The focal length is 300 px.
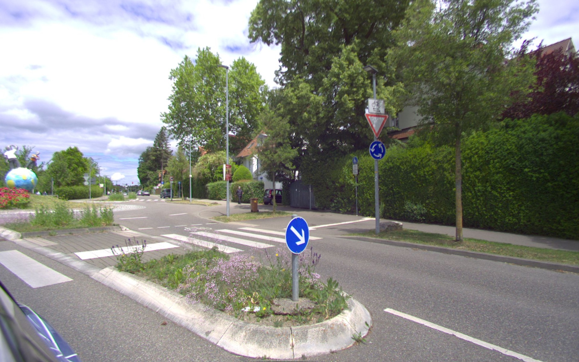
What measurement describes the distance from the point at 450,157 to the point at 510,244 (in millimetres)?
4747

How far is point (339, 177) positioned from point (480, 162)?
7.94 m

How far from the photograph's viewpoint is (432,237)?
8923 millimetres

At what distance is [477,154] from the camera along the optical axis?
11.0m

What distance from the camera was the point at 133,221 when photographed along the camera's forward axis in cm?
1392

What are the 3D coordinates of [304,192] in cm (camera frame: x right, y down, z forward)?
(141, 88, 2177)

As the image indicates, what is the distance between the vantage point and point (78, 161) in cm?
5313

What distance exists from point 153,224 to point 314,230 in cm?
714

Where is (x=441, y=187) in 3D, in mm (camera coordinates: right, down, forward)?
(6384, 280, 12258)

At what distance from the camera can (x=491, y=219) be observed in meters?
10.7

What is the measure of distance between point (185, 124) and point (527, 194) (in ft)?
153

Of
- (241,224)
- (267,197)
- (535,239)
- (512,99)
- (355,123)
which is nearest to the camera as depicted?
(512,99)

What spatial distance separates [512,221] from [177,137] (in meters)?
47.7

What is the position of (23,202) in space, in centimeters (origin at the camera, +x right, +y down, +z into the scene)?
(-1676, 141, 1929)

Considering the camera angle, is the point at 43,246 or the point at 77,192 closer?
the point at 43,246

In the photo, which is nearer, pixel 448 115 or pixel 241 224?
pixel 448 115

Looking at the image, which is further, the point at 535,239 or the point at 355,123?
the point at 355,123

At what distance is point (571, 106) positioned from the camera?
402 inches

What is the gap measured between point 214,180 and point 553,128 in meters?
38.6

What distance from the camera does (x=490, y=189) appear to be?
1058cm

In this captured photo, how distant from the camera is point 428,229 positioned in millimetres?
11455

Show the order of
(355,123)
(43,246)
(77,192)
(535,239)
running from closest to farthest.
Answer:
(43,246) < (535,239) < (355,123) < (77,192)

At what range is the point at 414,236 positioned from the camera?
9.61 m
